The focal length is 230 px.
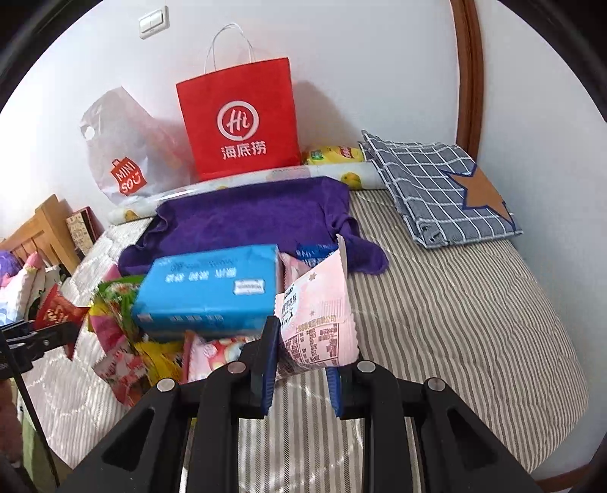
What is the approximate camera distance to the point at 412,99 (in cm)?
43.5

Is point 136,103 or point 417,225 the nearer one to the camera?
point 417,225

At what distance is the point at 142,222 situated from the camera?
44.6 cm

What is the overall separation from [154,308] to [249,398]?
17.4 cm

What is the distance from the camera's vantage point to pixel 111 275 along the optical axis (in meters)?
0.236

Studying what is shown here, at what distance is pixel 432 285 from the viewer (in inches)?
10.00

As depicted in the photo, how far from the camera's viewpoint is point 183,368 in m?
0.159

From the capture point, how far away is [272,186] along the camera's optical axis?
16.30 inches

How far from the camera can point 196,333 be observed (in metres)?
0.197

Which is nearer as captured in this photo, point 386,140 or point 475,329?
point 475,329

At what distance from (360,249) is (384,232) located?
3.61 inches

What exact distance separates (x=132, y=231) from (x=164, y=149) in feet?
0.639

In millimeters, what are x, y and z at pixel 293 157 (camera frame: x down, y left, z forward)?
(-215, 13, 441)

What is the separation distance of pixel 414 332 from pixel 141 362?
0.257m

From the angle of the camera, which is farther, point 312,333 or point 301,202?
point 301,202

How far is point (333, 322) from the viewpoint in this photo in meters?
0.079

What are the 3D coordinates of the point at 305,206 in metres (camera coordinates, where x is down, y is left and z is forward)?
(-0.099, -0.010, 0.392)
